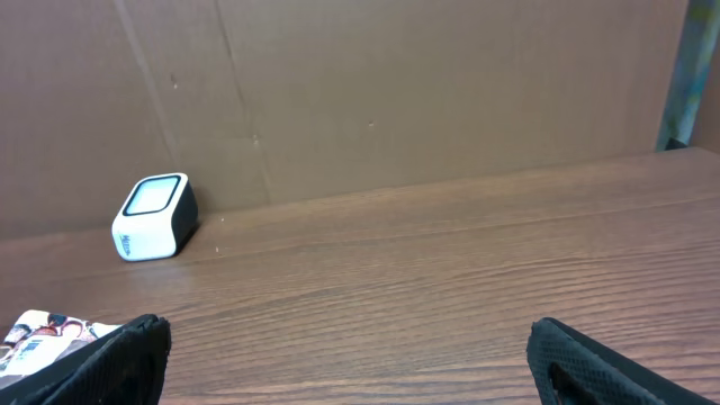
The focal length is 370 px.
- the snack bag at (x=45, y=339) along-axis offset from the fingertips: 17.9 centimeters.
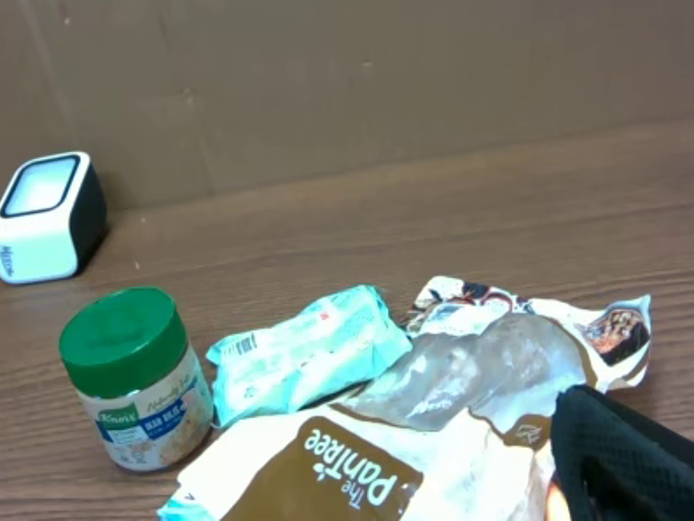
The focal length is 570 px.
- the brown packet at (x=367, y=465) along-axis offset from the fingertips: 9.6 centimeters.
